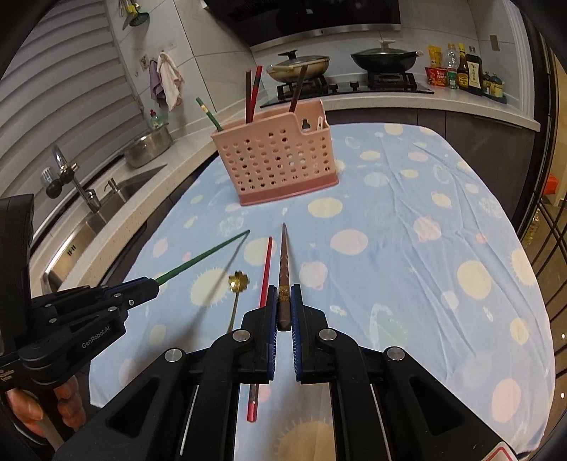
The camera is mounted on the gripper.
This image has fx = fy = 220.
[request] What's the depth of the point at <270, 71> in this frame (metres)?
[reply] 0.826
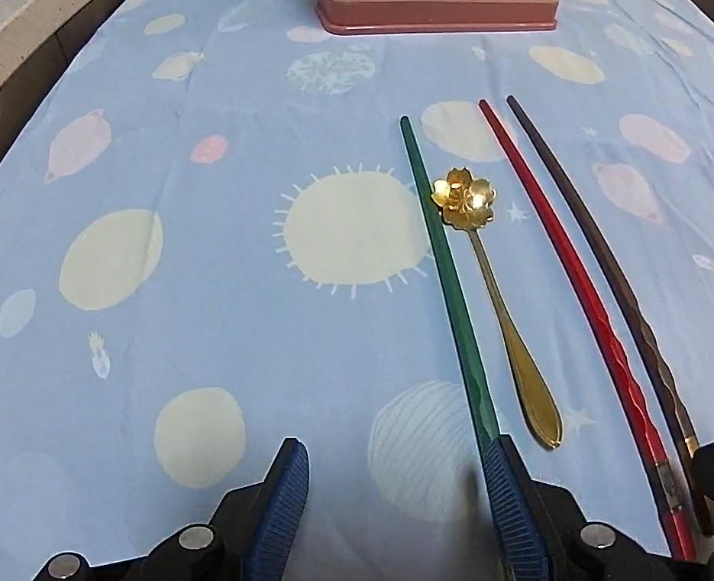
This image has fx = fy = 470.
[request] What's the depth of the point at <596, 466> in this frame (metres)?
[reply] 0.135
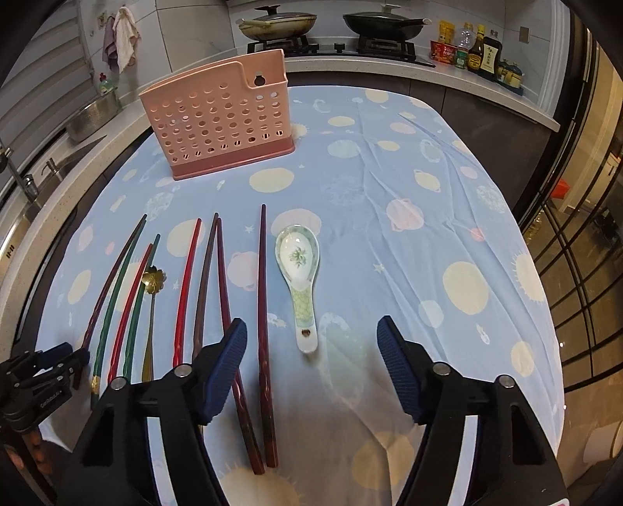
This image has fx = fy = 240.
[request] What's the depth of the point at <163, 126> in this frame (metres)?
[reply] 0.228
